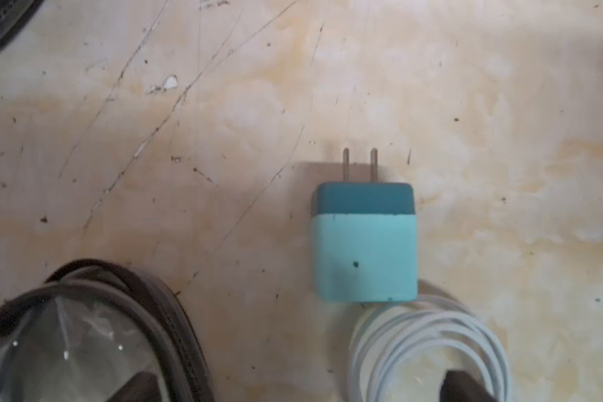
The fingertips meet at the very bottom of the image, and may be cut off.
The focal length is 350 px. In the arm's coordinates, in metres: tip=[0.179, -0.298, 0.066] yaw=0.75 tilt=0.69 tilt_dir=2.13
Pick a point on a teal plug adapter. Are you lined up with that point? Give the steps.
Teal plug adapter: at (363, 225)
Spot straight below the gripper: (277, 347)
Error right in the image ≈ 0.031 m
Error up in the image ≈ 0.046 m
Image right, in the arm's axes = (cos(yaw), sin(yaw)) = (cos(0.75), sin(0.75)) = (0.732, 0.682)
Image up, in the arm's axes = (-sin(yaw), cos(yaw)) = (-0.682, 0.732)
Move = error right · image right + error up · image up = 0.031 · (0.732, 0.682) + 0.046 · (-0.682, 0.732) = (-0.009, 0.055) m
Target = tip + move = (0.179, -0.298) + (-0.009, 0.055) = (0.170, -0.243) m
Length of the move = √((-0.009)² + 0.055²) = 0.056 m
Lined up (within 0.02 m)? 0.056 ≥ 0.02, so no
